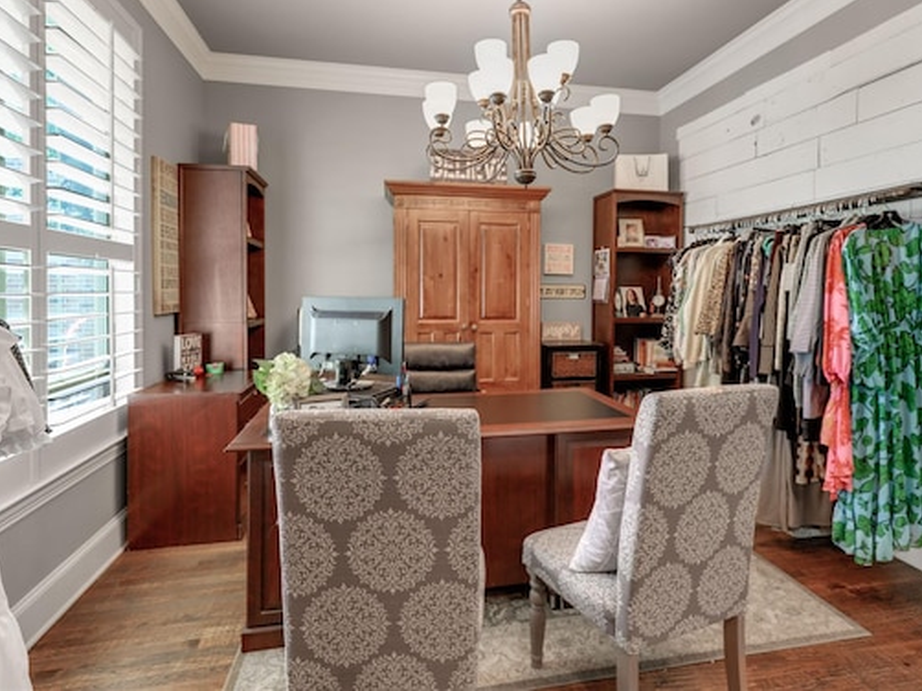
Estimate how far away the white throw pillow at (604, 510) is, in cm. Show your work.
Edge pixels: (607, 448), (592, 573)
Actual span ≈ 35.5 cm
Span in pixels = √((607 - 592)² + (573 - 448)²) = 126 px
Focal length ≈ 560 px
Distance = focal length · actual span / span in pixels = 560 · 35.5 / 126 = 157.8 cm
